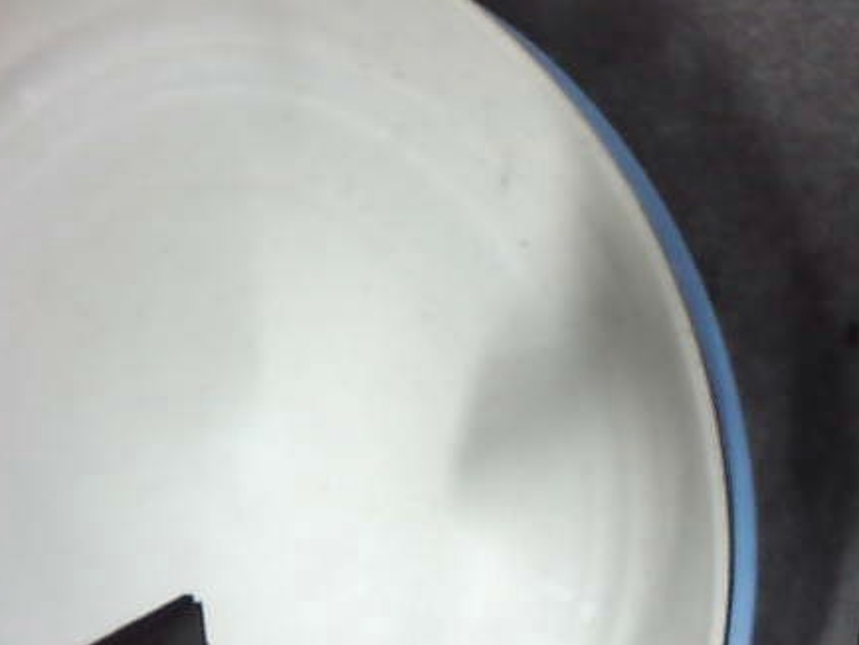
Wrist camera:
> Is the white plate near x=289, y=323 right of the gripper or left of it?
left
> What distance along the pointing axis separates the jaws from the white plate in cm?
6.5
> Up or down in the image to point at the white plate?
up
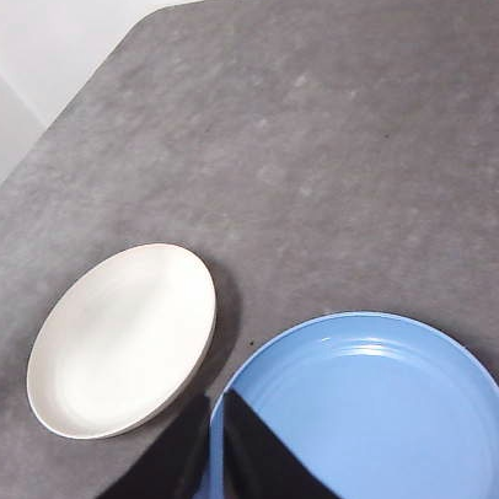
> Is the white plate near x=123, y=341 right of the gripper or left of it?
left
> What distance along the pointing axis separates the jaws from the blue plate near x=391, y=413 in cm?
20.7
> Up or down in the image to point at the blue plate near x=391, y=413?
down
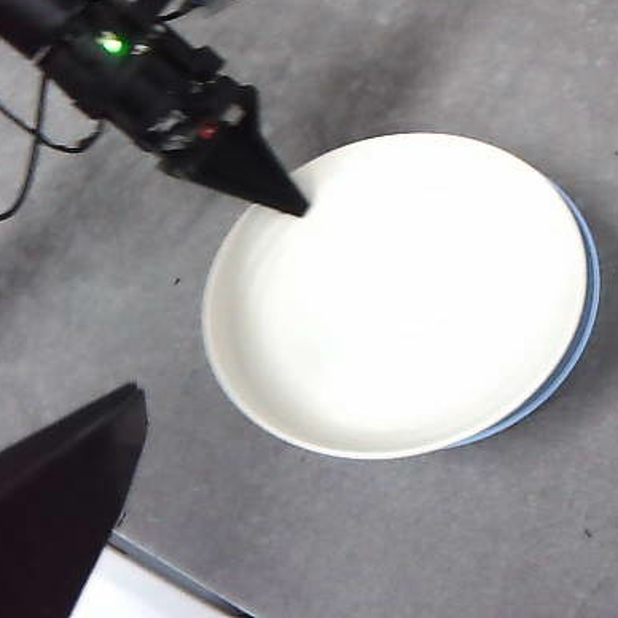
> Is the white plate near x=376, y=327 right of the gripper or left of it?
left
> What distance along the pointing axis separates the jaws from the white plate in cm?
26.7
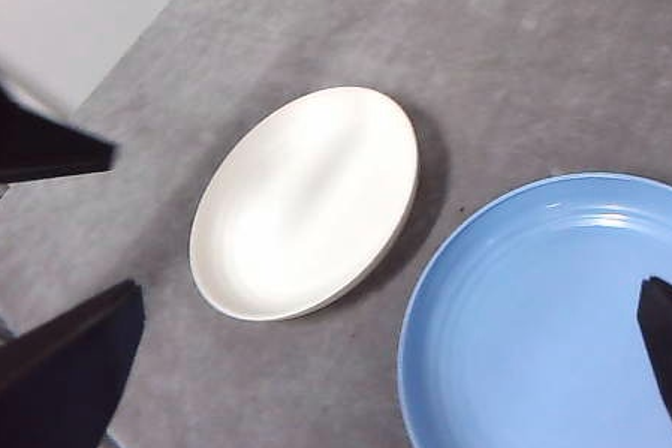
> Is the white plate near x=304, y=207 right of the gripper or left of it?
left
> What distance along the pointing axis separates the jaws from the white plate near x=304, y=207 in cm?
36.3
